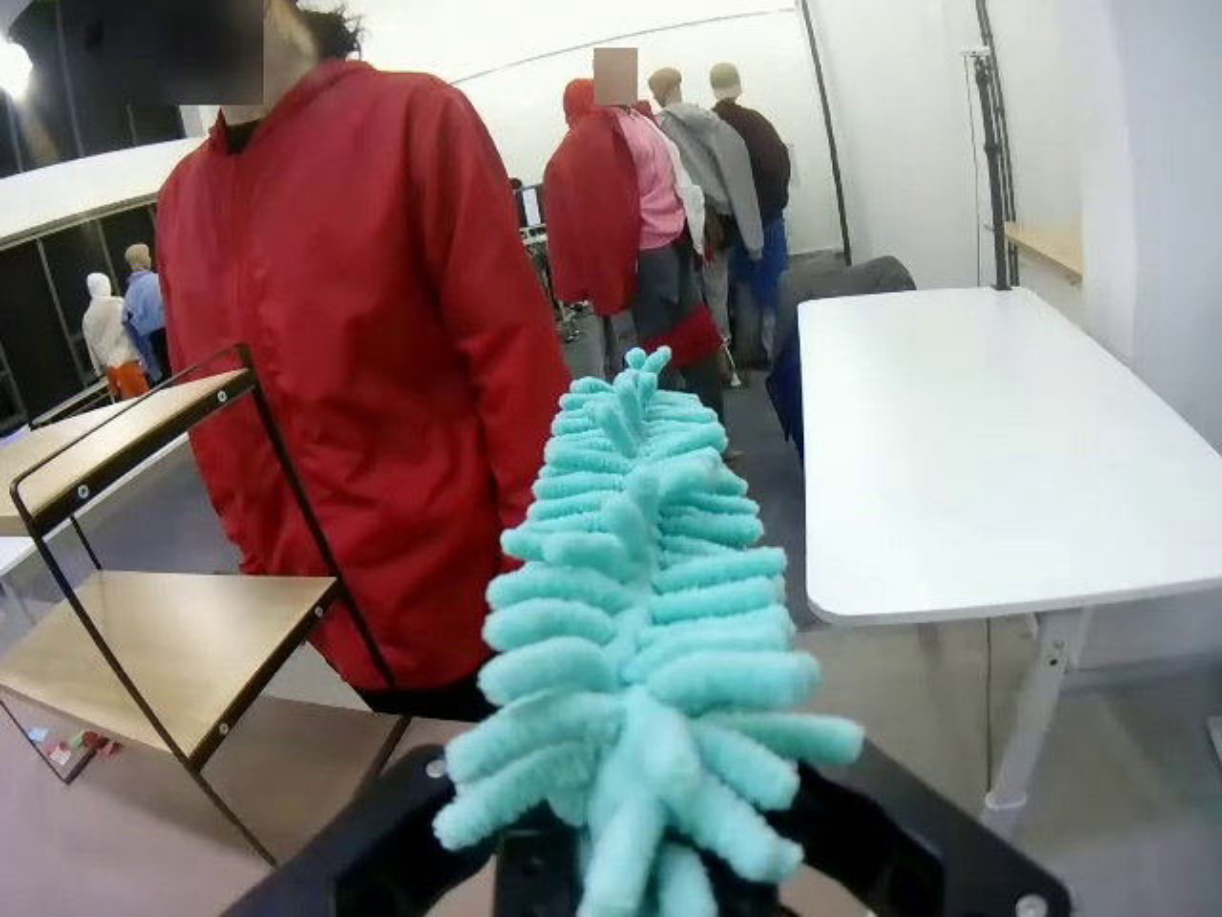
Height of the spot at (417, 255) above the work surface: 36 centimetres
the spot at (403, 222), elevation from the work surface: 40 centimetres
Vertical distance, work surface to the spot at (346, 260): 38 centimetres
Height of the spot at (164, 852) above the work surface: 0 centimetres
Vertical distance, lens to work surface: 42 centimetres
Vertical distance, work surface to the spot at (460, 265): 34 centimetres
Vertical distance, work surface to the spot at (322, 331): 32 centimetres
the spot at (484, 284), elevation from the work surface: 32 centimetres
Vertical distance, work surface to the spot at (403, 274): 35 centimetres
